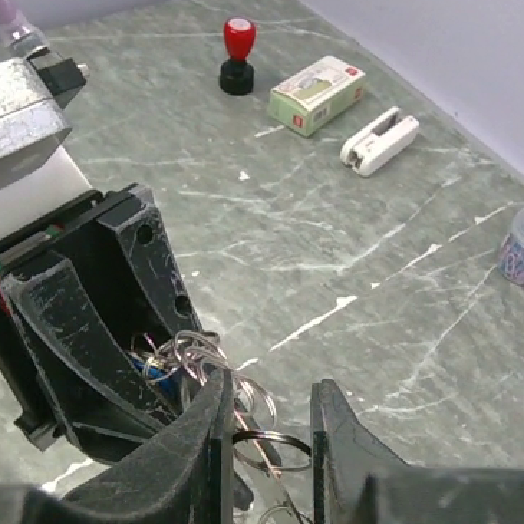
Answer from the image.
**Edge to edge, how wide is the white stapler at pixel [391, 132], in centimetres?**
4.4 cm

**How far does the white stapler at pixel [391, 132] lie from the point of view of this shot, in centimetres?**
61.3 cm

